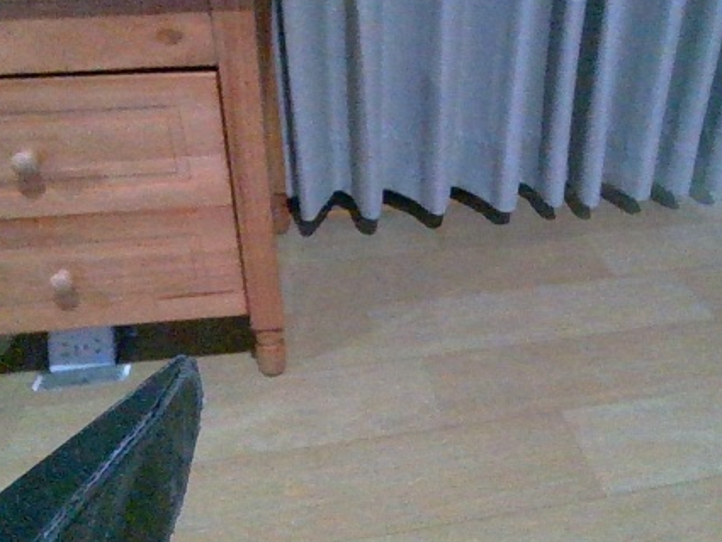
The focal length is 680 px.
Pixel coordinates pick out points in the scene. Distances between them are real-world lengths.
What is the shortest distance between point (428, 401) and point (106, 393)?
1.341ft

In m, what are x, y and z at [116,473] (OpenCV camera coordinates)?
(-0.028, 0.023, 0.080)

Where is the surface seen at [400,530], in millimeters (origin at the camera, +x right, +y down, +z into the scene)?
(43, 276, 735)

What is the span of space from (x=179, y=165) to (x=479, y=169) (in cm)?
52.9

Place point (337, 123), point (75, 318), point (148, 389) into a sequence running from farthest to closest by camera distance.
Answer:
point (337, 123) → point (75, 318) → point (148, 389)

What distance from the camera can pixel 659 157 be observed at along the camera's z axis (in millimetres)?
1092

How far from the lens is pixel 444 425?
85.9 cm

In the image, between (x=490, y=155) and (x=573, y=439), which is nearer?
(x=573, y=439)

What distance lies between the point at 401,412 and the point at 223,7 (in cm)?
52.6

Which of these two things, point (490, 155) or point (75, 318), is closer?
point (75, 318)

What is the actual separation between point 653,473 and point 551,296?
34.3cm

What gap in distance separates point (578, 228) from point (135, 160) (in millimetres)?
800

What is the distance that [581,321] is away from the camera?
1.011 metres

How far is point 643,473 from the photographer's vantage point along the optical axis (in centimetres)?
78.3

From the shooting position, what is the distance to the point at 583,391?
897 millimetres

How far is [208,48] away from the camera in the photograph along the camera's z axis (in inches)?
26.32

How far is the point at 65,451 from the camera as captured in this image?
8.5cm

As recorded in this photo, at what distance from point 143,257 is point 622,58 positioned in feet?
2.453

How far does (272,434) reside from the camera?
2.802 ft

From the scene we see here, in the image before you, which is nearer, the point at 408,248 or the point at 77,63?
the point at 77,63

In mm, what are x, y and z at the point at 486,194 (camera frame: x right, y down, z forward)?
(209, -127, 1107)

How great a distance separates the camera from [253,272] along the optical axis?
2.620ft

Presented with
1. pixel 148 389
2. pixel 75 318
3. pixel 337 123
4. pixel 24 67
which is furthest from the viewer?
pixel 337 123
